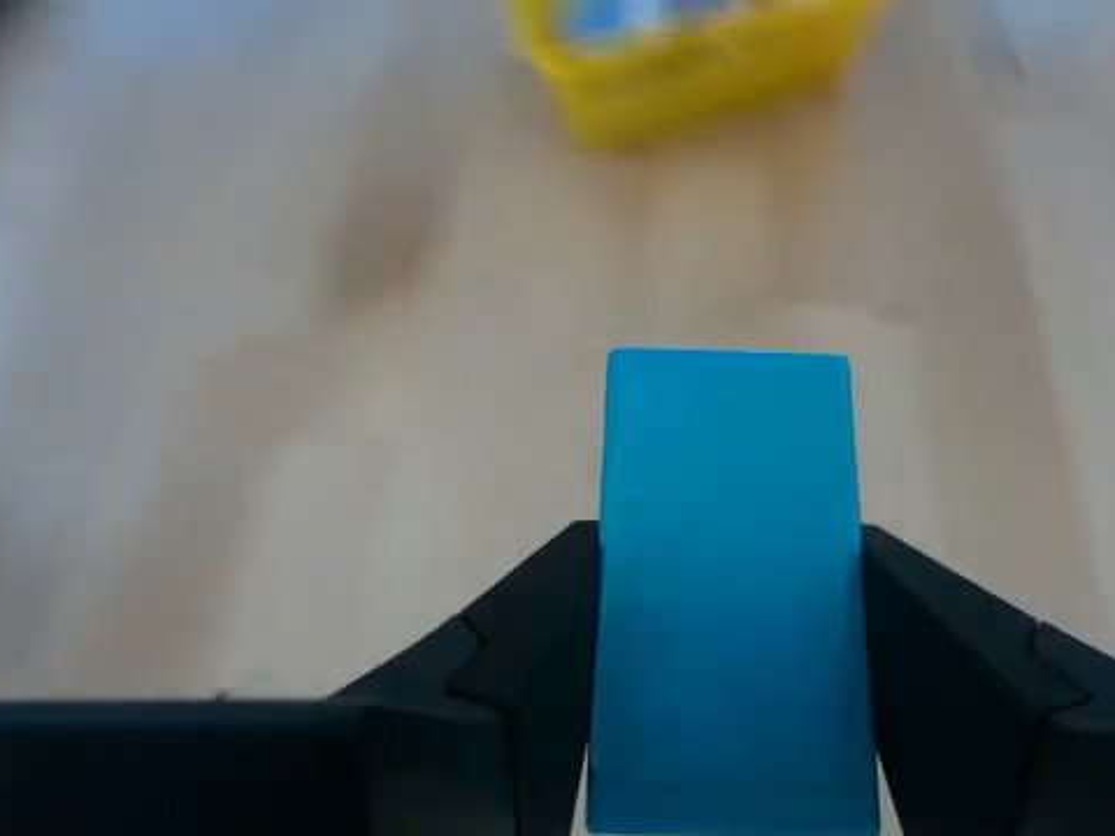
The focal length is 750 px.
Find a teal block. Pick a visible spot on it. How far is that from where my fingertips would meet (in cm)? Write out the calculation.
Where the fingertips would meet: at (720, 557), depth ~ 11.0 cm
Teal block: at (732, 579), depth ~ 9.2 cm
Forward = object depth - fingertip depth = 9.2 - 11.0 = -1.8 cm
Right of the fingertips ~ 0.0 cm
Down from the fingertips ~ 0.0 cm
Straight-line distance = sqrt(forward**2 + right**2 + down**2) = sqrt((-1.8)**2 + 0.0**2 + 0.0**2) = 1.8 cm
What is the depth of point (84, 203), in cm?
34.5
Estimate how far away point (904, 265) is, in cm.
28.6
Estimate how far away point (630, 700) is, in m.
0.088
